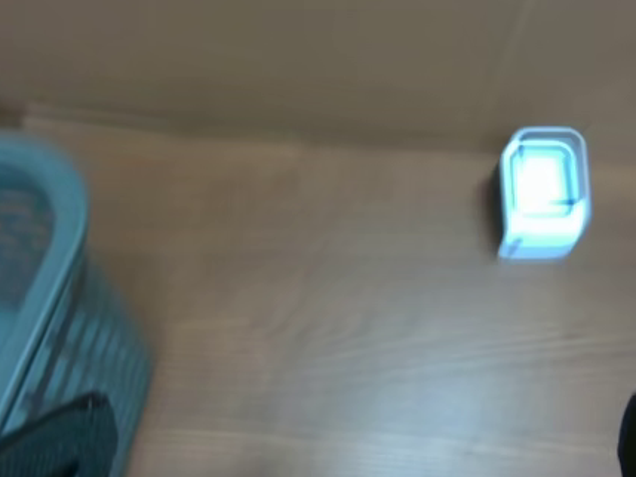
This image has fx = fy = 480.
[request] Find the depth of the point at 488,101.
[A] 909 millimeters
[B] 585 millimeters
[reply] [B]
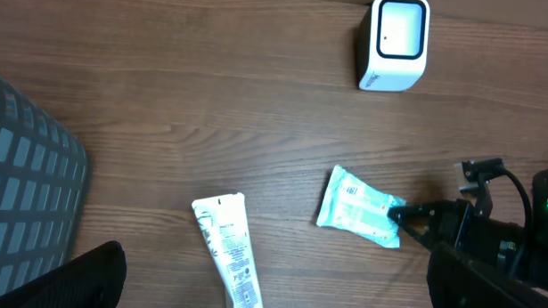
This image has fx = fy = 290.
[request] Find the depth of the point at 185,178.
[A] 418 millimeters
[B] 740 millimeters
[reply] [A]
